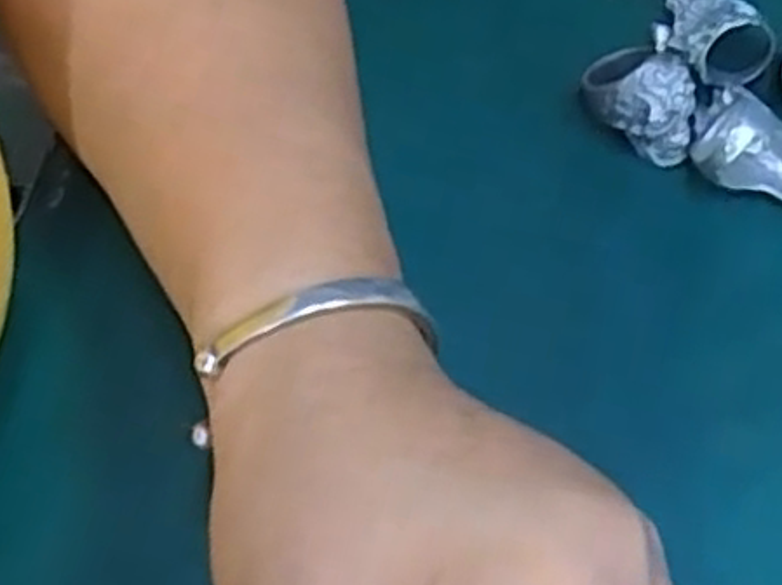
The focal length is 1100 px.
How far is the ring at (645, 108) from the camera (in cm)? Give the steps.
Edges: (650, 48), (650, 163)
Real size ≈ 3.2 cm
Size in the image = 163 - 48 = 115 px
Distance = focal length · real size / size in the image = 1100 · 3.2 / 115 = 30.6 cm
